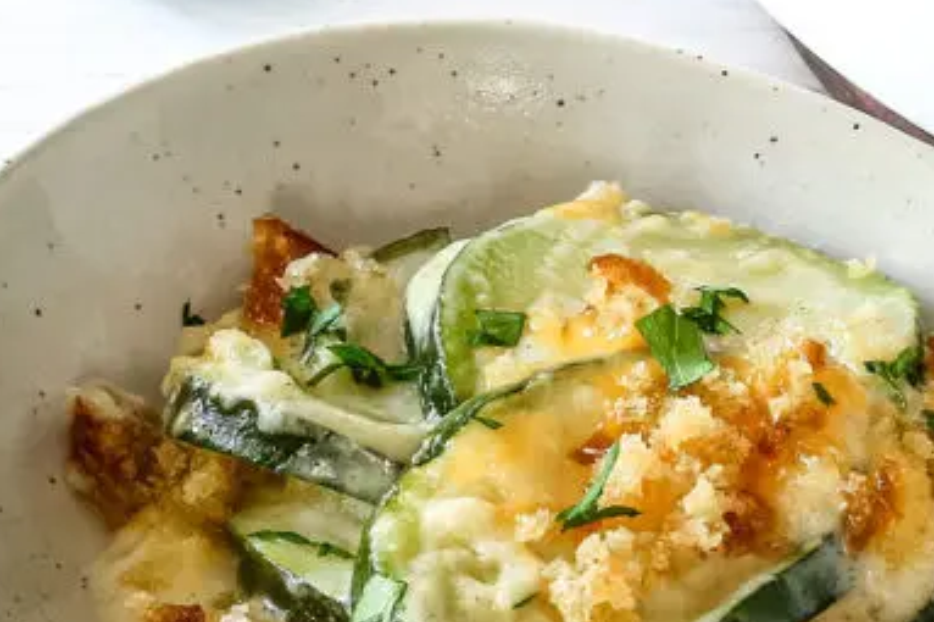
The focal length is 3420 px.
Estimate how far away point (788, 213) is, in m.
0.415
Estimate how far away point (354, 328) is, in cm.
39.7
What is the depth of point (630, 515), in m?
0.352
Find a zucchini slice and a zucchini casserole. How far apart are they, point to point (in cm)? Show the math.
Zucchini slice: pixel (659, 245), depth ≈ 39.3 cm
Zucchini casserole: pixel (596, 581), depth ≈ 34.5 cm
Offset across the image ≈ 3.6 cm
Depth offset = 39.3 - 34.5 = 4.8 cm
Straight-line distance = √(offset across the image² + depth offset²) = √(3.6² + 4.8²) = 6.0 cm
